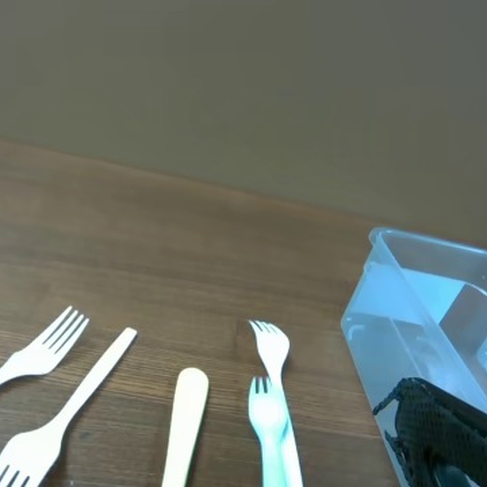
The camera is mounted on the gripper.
Would a 50 centimeters advance of the TCP along its approach vector fall short of the container at (476,326)?
A) No
B) Yes
=> A
Would a 10 centimeters advance of the TCP along its approach vector fall short of the long white handle at (106,363)?
A) Yes
B) No
=> A
The long white handle at (106,363) - right of the hand or not?
A) No
B) Yes
=> A
lateral delta fingertips to the container at (476,326)
A) right: 26.5 centimeters
B) left: 26.5 centimeters
=> A
